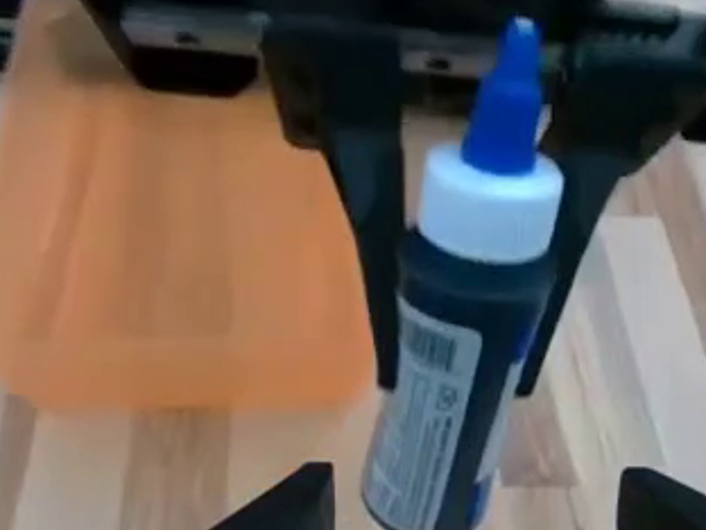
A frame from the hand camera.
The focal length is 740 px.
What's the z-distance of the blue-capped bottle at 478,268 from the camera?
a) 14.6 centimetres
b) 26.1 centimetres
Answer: a
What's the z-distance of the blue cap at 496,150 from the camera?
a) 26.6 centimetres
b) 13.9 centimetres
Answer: b
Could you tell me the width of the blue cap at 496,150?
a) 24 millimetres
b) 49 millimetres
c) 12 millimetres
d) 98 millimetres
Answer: c
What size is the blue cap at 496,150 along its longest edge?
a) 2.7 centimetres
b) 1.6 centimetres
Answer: a
